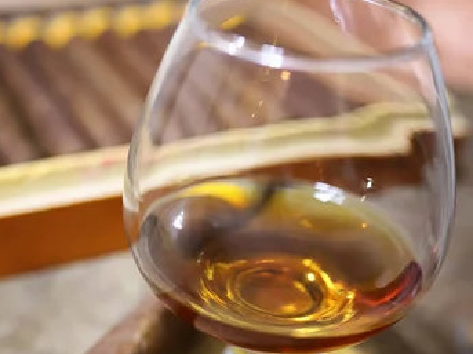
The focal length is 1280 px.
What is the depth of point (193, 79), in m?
0.344
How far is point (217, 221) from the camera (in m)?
0.373
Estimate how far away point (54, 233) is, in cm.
40.6
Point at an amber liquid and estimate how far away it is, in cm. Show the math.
Pixel: (276, 263)
Edge pixels: (138, 244), (419, 285)
Size in the image = sqrt((419 - 138)^2 + (285 - 244)^2) = 284 px
Actual size ≈ 8.0 cm
Depth = focal length * actual size / size in the image = 1280 * 8.0 / 284 = 36.1 cm
